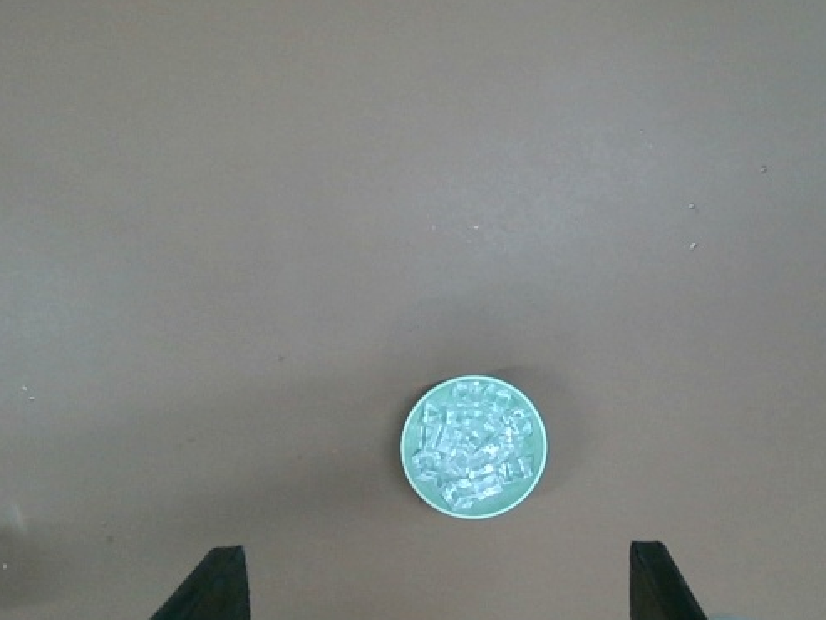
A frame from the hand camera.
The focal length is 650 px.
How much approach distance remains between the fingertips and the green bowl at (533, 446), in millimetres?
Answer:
~430 mm
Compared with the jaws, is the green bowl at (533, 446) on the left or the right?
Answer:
right
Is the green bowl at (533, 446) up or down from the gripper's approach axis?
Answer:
down
